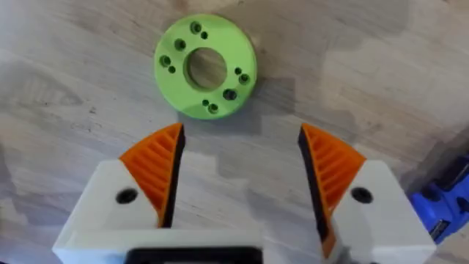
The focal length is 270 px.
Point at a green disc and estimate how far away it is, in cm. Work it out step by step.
Position in the image: (199, 31)
Opposite edges: (201, 14), (209, 118)
Size in pixels = √((209 − 201)² + (118 − 14)²) = 104 px
True size ≈ 8.8 cm
Depth = focal length × true size / size in pixels = 270 × 8.8 / 104 = 22.8 cm
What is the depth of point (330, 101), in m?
0.255
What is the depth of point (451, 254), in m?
0.308
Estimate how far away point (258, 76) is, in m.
0.249
